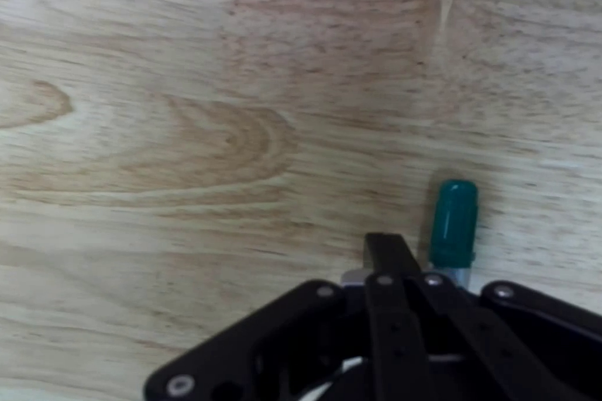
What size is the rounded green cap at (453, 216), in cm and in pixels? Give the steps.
Physical span ~ 3.5 cm
Edges: (450, 267), (457, 179)
Apparent span = sqrt((457 - 450)**2 + (267 - 179)**2) = 88 px
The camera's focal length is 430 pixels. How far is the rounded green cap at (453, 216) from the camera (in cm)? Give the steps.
Distance from the camera = focal length * physical span / apparent span = 430 * 3.5 / 88 = 17.1 cm
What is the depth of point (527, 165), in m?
0.17
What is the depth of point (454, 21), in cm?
16.9
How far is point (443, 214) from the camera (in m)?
0.17
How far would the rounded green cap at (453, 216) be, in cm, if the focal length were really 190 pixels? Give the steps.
Distance from the camera = focal length * physical span / apparent span = 190 * 3.5 / 88 = 7.6 cm
